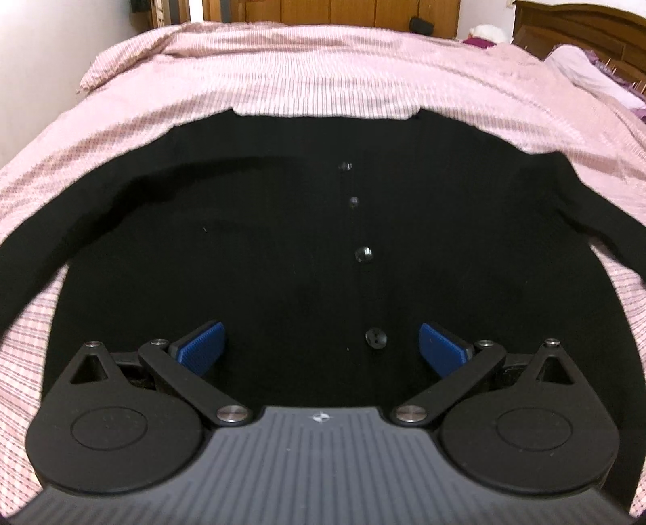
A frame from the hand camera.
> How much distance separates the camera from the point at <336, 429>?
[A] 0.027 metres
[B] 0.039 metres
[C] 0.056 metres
[C]
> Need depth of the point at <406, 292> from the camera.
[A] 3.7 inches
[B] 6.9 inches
[B]
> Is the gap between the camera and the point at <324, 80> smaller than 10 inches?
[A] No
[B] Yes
[A]
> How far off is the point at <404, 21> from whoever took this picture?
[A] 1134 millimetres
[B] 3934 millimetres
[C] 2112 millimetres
[C]
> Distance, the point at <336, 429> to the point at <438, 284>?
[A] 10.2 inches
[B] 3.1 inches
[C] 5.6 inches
[C]
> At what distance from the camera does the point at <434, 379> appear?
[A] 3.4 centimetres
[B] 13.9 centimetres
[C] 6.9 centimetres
[B]
